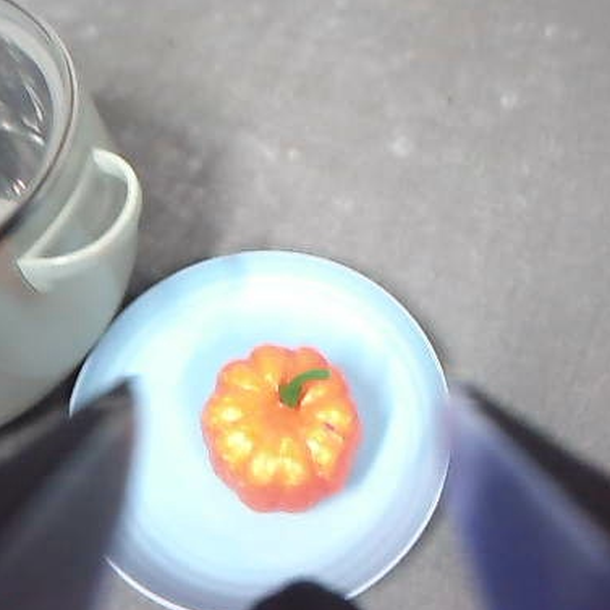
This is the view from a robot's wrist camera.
I want to touch the pumpkin. How should I move, in my own frame?
0.4 cm to the left, 12.6 cm down, 17.1 cm forward.
